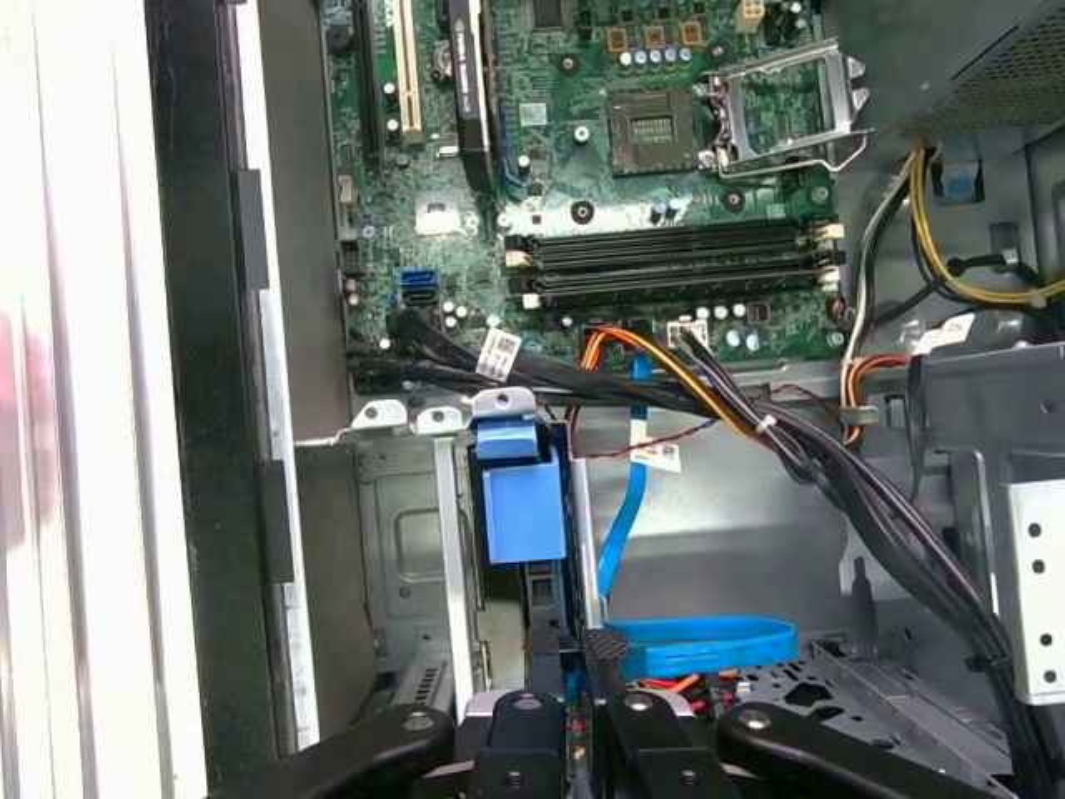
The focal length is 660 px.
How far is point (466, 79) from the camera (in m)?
0.256
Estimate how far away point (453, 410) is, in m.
0.181
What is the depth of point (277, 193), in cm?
17.9
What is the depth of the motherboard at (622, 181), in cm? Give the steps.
Physical size ~ 24.4 cm
Endpoints: (336, 181), (831, 181)
Apparent size = 831 - 336 = 495 px
Depth = focal length * physical size / apparent size = 660 * 24.4 / 495 = 32.5 cm
